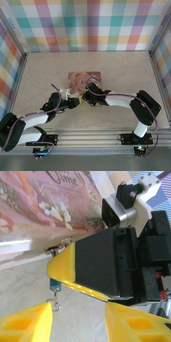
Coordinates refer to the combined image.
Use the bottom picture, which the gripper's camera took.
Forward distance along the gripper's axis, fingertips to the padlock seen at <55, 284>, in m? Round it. 0.04 meters
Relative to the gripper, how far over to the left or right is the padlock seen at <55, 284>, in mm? left 21 millimeters
